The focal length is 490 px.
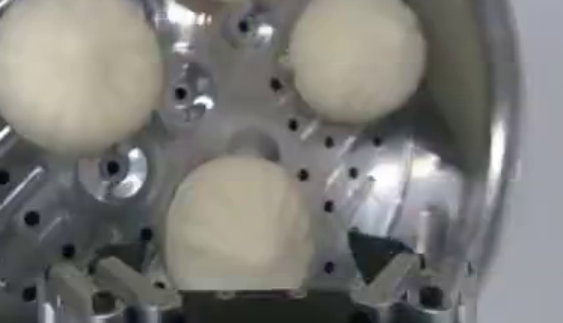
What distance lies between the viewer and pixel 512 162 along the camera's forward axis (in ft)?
0.756

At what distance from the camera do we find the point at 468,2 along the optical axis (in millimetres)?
242

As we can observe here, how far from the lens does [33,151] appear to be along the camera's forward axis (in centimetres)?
21.8

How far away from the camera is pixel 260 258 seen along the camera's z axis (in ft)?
0.695

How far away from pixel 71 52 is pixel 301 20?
119 millimetres

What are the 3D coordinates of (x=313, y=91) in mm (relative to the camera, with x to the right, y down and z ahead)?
(16, -37, 257)

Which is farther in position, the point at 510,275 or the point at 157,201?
the point at 510,275

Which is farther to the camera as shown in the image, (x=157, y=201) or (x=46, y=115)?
(x=157, y=201)

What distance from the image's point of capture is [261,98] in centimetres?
26.3

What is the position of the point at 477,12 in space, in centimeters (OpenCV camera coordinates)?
(9.2, -7.1, 24.0)

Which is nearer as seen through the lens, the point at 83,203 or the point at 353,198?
the point at 83,203

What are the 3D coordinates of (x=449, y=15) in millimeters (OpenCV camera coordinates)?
(83, -73, 251)

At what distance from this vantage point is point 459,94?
0.252 metres

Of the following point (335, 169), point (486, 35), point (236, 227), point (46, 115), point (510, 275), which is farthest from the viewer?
point (510, 275)

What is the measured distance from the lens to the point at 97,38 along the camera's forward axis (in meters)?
0.188

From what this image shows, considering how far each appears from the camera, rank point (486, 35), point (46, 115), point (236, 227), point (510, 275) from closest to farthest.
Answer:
point (46, 115) < point (236, 227) < point (486, 35) < point (510, 275)

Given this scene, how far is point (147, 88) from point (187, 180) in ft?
0.157

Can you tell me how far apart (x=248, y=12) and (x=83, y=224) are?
0.139m

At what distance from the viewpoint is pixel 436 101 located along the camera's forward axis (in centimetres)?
26.2

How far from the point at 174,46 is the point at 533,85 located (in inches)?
11.15

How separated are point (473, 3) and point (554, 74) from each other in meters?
0.189

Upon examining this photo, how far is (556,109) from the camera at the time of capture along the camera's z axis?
0.386 metres
